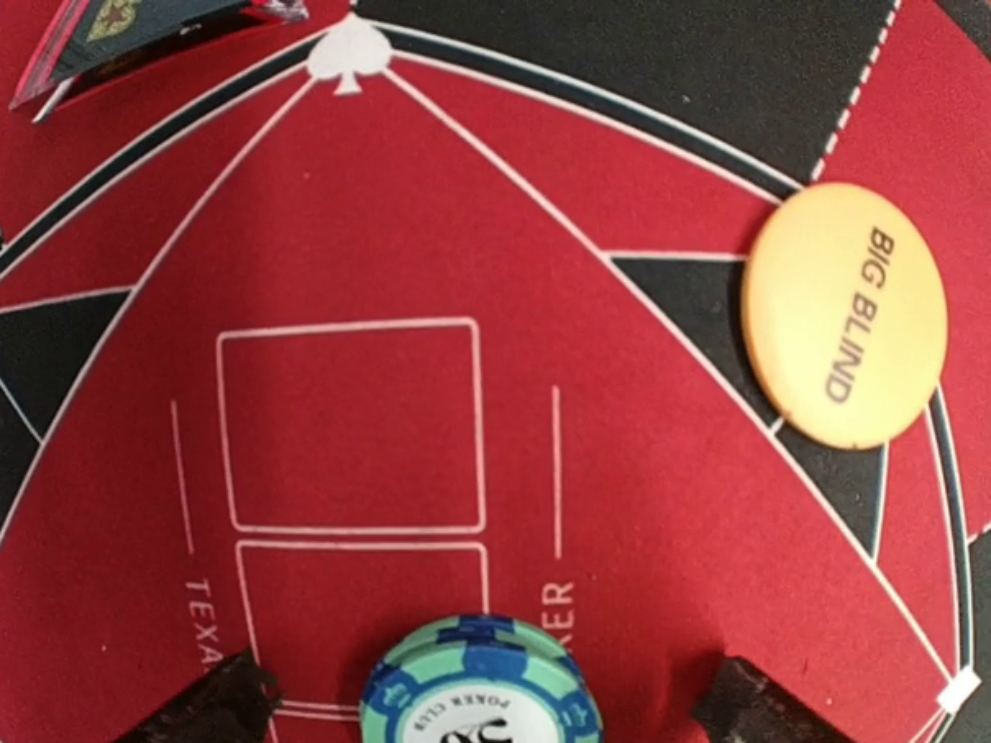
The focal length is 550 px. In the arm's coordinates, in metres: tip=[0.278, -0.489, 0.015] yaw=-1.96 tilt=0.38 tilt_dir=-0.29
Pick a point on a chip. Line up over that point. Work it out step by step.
Chip: pixel (471, 712)
Spot straight below the gripper: (487, 696)
Offset right in the picture ≈ -0.002 m
Offset up in the picture ≈ 0.005 m (measured in the arm's xy plane; from this camera angle, the point appears below the landing spot)
Picture right, in the arm's axes = (cos(yaw), sin(yaw)) = (cos(-1.96), sin(-1.96)) = (-0.379, -0.925)
Picture up, in the arm's axes = (-sin(yaw), cos(yaw)) = (0.925, -0.379)
Move = offset right × picture right + offset up × picture up = -0.002 × (-0.379, -0.925) + 0.005 × (0.925, -0.379) = (0.005, 0.000) m
Goal = tip + move = (0.278, -0.489) + (0.005, 0.000) = (0.283, -0.489) m
Length of the move = √(0.005² + 0.000²) = 0.005 m
Lined up before the move (within 0.02 m)? 0.005 < 0.02, so yes
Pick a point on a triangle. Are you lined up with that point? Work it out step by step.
Triangle: pixel (36, 348)
Spot straight below the gripper: (487, 696)
Offset right in the picture ≈ -0.094 m
Offset up in the picture ≈ 0.065 m
Picture right, in the arm's axes = (cos(yaw), sin(yaw)) = (cos(-1.96), sin(-1.96)) = (-0.379, -0.925)
Picture up, in the arm's axes = (-sin(yaw), cos(yaw)) = (0.925, -0.379)
Move = offset right × picture right + offset up × picture up = -0.094 × (-0.379, -0.925) + 0.065 × (0.925, -0.379) = (0.096, 0.062) m
Goal = tip + move = (0.278, -0.489) + (0.096, 0.062) = (0.374, -0.427) m
Length of the move = √(0.096² + 0.062²) = 0.114 m
Lined up (within 0.02 m)? 0.114 ≥ 0.02, so no
